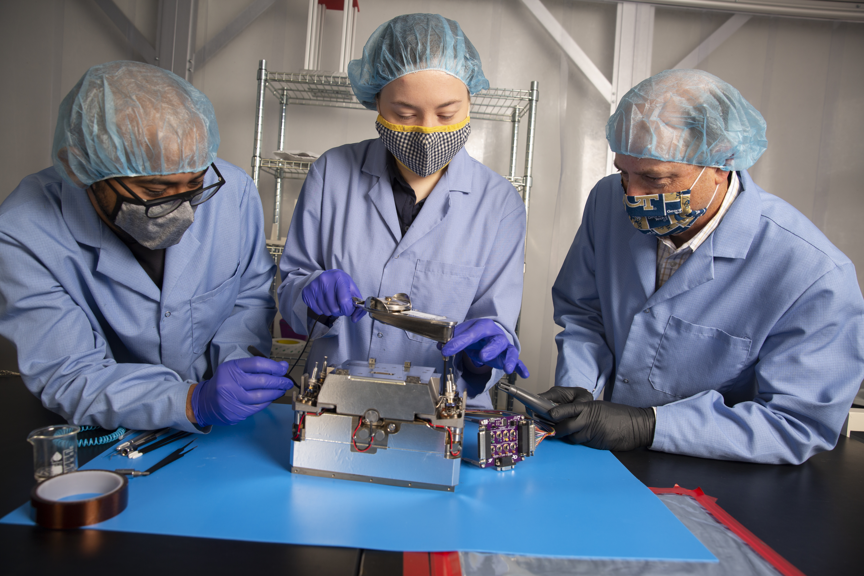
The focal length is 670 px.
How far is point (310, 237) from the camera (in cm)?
114.3
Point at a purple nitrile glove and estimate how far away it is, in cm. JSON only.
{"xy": [239, 390], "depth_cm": 87.0}
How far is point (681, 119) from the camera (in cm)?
96.9
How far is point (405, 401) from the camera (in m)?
0.805
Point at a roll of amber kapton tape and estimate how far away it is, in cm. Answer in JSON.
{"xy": [84, 507], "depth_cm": 66.6}
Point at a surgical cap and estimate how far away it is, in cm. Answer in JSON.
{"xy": [132, 124], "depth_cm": 85.0}
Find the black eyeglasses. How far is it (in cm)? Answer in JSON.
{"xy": [173, 199], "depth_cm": 90.8}
